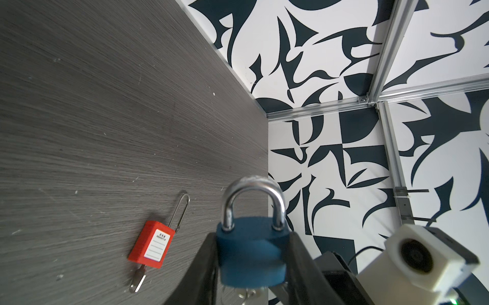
**Question:** What's the camera's distance to the blue padlock?
**Answer:** 8.3 cm

**Question:** Is the width of the blue padlock above 1.6 cm?
**Answer:** yes

**Question:** Measure longest side of the blue padlock.
**Answer:** 5.6 cm

**Question:** How far from the blue padlock at (252,238) is the steel shackle at (252,182)?
**Answer:** 2.7 cm

